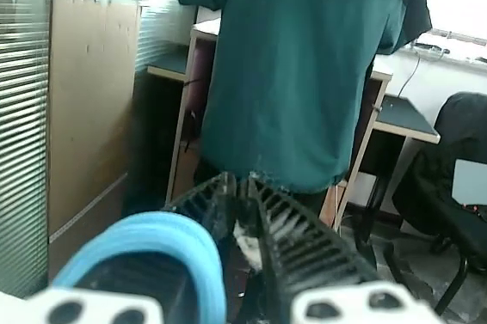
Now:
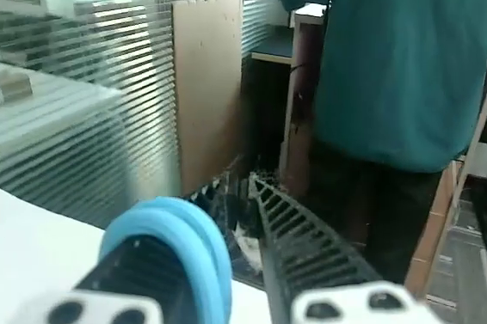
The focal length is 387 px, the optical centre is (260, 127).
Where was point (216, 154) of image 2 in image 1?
[96, 172]
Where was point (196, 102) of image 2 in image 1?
[75, 112]
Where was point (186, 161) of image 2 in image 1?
[56, 178]
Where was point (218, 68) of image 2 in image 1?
[106, 77]
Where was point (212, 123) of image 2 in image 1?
[94, 137]
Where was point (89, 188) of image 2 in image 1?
out of view
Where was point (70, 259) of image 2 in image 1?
out of view
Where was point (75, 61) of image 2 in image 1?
out of view
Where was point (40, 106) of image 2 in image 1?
out of view
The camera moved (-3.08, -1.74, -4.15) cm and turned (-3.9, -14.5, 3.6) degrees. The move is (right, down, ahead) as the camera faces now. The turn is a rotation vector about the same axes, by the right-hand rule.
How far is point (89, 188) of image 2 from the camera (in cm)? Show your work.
Match in image 1: out of view, so can't triangulate
Estimated depth ≈ 90.4 cm
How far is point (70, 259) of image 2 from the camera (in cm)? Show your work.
Match in image 1: out of view, so can't triangulate
Estimated depth ≈ 54.4 cm
